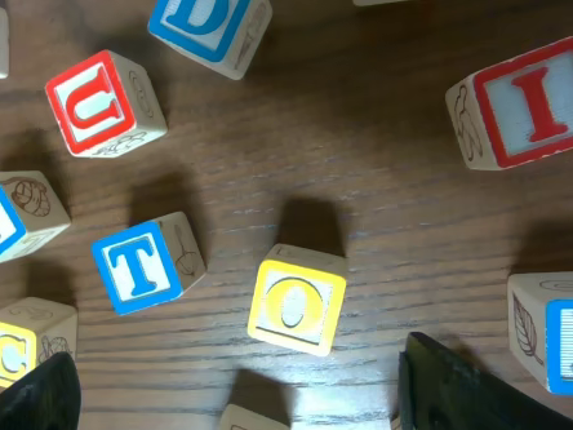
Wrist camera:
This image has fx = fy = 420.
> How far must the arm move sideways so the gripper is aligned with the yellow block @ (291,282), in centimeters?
2.1 centimeters to the right
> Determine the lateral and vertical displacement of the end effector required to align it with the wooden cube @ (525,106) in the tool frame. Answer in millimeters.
84 millimeters to the right; 54 millimeters up
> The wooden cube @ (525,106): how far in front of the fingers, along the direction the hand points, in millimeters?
~50 millimeters
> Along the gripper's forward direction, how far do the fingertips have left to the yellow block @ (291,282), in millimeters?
~50 millimeters
